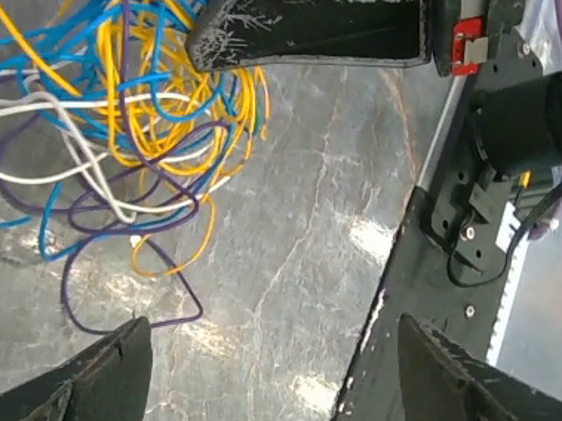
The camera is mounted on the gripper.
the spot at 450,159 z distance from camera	406 millimetres
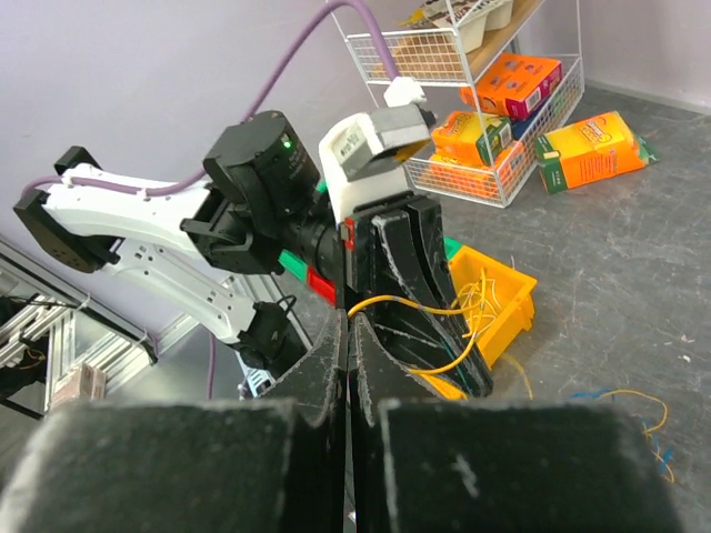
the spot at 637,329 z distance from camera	523 millimetres
